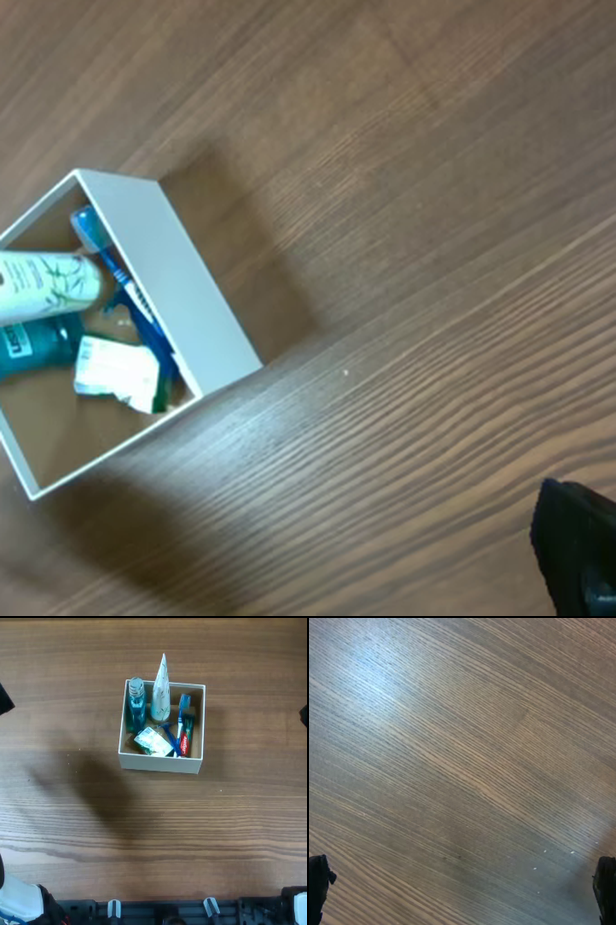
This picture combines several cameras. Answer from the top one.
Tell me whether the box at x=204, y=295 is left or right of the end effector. Left, as far as I can tell.
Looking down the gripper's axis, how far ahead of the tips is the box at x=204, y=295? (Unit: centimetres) Something like 34.5 centimetres.
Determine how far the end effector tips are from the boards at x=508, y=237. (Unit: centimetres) roughly 35.4 centimetres
